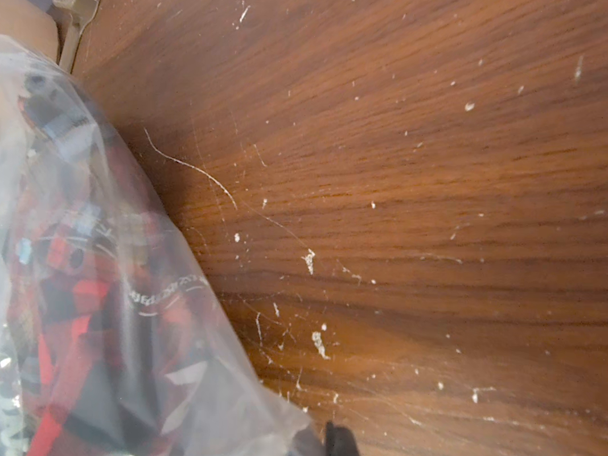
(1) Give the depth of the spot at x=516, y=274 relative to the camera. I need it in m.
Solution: 0.127 m
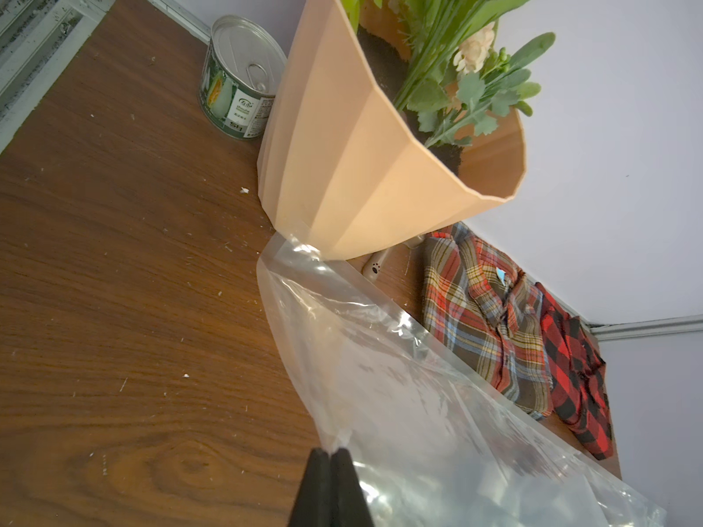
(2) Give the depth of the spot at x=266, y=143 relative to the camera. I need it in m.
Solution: 0.258 m
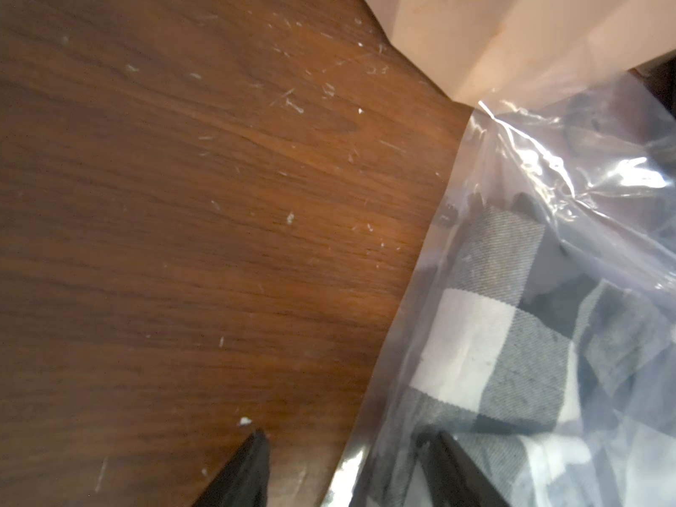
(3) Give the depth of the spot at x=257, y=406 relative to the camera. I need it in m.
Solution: 0.097 m
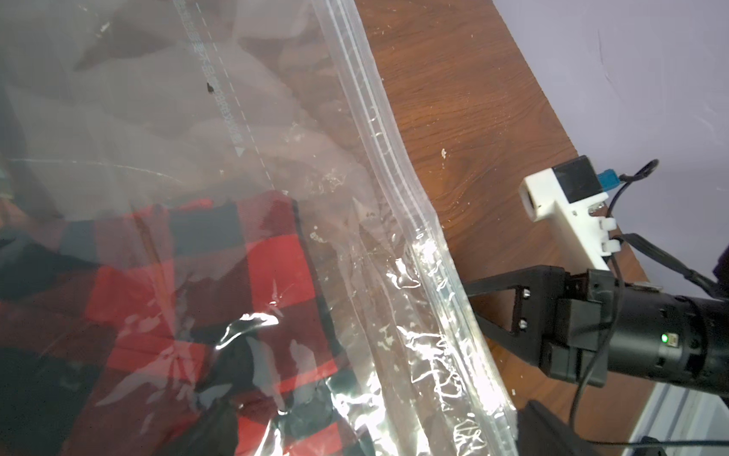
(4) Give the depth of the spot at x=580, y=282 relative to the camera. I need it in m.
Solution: 0.180 m
